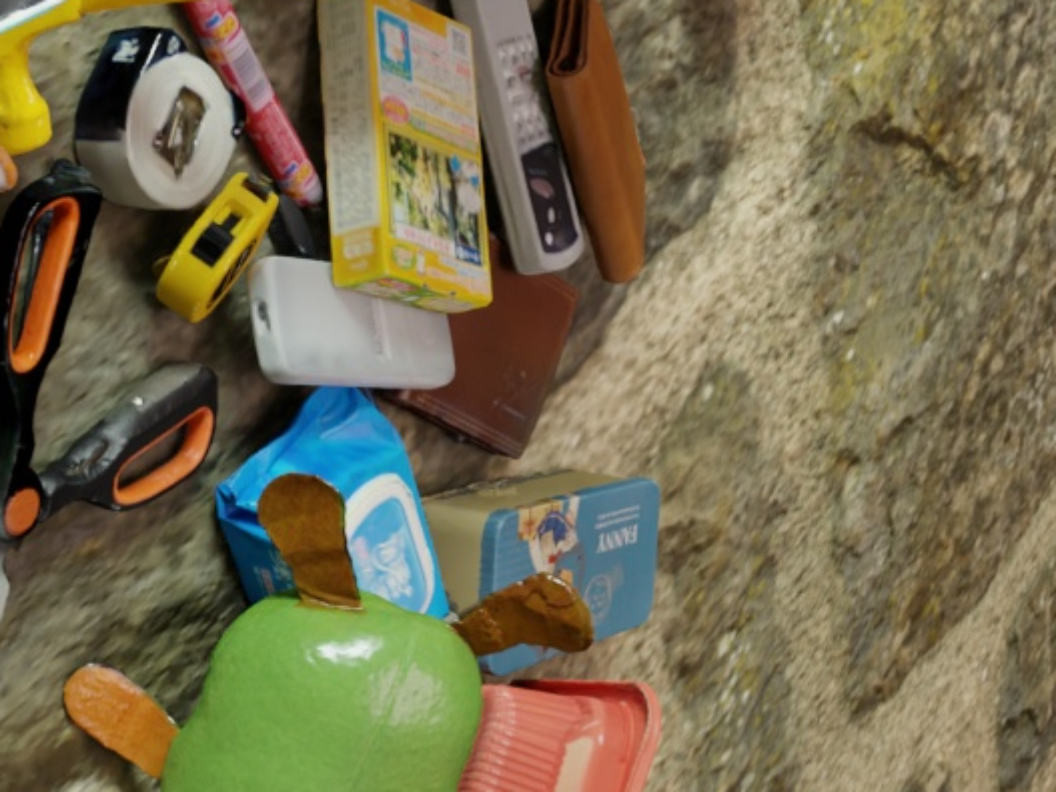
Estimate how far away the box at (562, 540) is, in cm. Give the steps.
Edge pixels: (426, 521), (660, 521)
True size ≈ 12.6 cm
Apparent size = 660 − 426 = 234 px
Focal length ≈ 1840 px
Distance = focal length × true size ÷ apparent size = 1840 × 12.6 ÷ 234 = 99.1 cm
